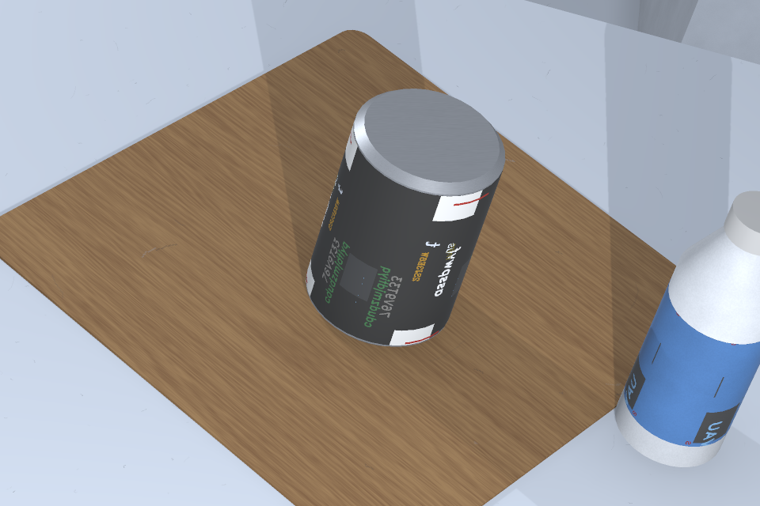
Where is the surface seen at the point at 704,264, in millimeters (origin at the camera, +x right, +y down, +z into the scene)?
(150, 5, 1369)

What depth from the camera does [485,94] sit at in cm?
161.0

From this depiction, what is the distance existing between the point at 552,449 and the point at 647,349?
66mm

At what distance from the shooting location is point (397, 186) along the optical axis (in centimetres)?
137.2

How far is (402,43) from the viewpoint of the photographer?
5.330 ft

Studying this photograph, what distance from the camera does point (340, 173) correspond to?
4.623ft

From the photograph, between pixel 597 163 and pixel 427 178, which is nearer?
pixel 427 178

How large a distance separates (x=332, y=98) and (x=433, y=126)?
18.2 centimetres

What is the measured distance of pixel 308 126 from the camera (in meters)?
1.55

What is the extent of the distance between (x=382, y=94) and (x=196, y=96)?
170mm

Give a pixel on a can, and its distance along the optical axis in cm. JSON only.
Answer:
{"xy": [404, 217], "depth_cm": 138.2}

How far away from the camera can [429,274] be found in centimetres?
140.9

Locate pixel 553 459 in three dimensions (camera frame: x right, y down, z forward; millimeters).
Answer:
(83, 99, 1418)

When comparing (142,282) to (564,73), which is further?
(564,73)

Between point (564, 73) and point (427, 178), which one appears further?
point (564, 73)

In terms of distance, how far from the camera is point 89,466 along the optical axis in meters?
1.34

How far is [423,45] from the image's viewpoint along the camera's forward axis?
1628 mm

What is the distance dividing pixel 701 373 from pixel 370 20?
0.34m
